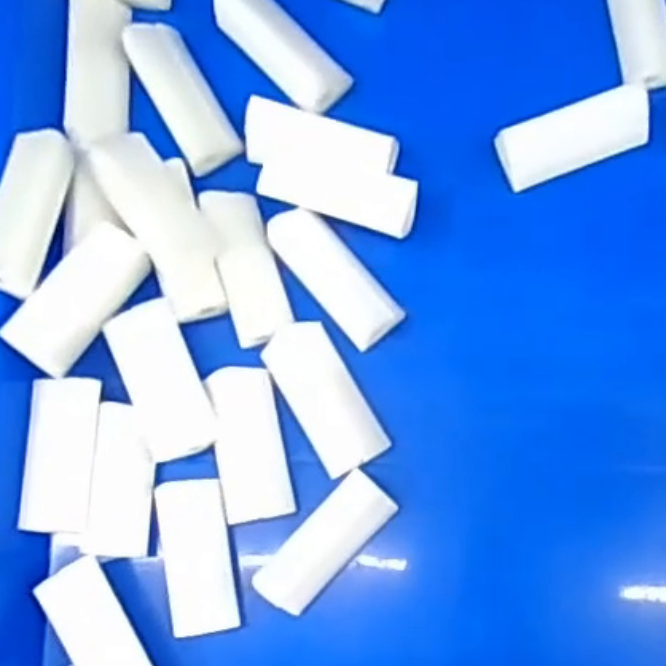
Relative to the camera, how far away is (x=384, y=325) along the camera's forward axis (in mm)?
283

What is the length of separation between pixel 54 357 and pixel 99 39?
0.337 feet

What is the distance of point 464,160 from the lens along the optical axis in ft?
0.967

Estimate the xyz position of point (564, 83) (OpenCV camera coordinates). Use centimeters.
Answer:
(7.5, -7.8, 29.7)

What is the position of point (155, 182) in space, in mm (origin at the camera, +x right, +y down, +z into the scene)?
(-51, -42, 284)

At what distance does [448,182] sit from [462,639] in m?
0.144

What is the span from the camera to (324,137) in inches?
11.27

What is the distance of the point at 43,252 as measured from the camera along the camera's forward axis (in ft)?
0.931

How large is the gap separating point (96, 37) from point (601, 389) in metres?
0.191

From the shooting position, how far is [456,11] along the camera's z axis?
0.308 meters

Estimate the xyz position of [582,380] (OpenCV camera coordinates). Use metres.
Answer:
(0.079, 0.015, 0.279)

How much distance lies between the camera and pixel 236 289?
282mm

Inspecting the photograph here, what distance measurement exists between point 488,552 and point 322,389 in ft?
0.237

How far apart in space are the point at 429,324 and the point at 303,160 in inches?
2.42

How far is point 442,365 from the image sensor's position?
0.929 feet

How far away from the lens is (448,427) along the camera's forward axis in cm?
27.9

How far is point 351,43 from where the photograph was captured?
1.004 ft

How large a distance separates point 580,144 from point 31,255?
0.548ft
